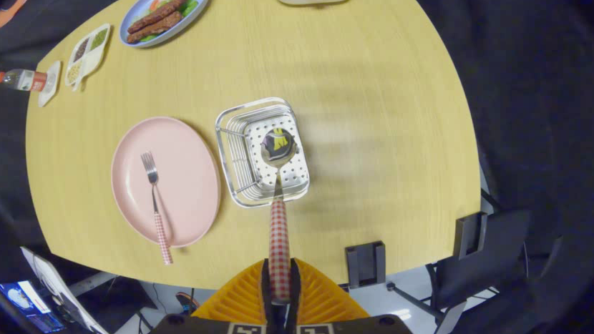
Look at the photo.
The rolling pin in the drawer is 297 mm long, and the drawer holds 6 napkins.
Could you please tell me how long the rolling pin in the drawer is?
297 mm
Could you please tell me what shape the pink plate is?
Round
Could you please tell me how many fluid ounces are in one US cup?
8 fluid ounces
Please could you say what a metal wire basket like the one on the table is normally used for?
Holding or draining food
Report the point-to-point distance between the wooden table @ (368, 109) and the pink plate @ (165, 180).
12.3 in
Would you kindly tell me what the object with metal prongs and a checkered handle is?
It is a fork.
